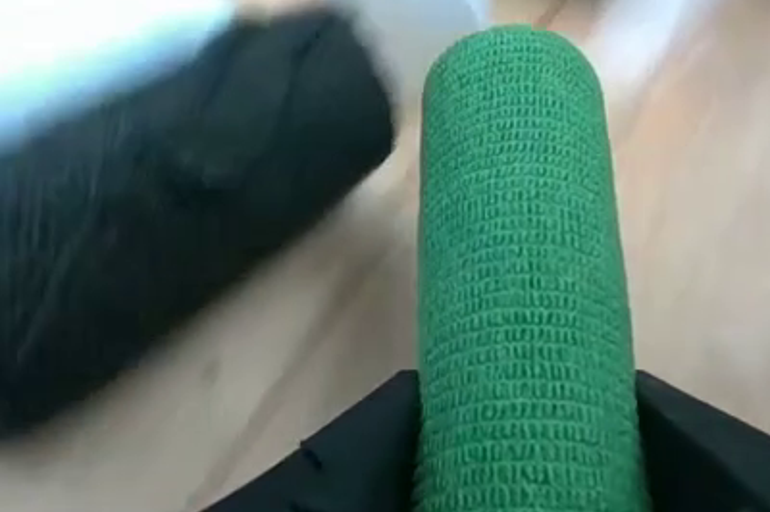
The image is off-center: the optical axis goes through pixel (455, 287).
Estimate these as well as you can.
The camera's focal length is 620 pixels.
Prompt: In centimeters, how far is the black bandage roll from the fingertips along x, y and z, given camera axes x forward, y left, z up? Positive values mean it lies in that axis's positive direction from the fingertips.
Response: (-1.7, 7.6, 2.0)

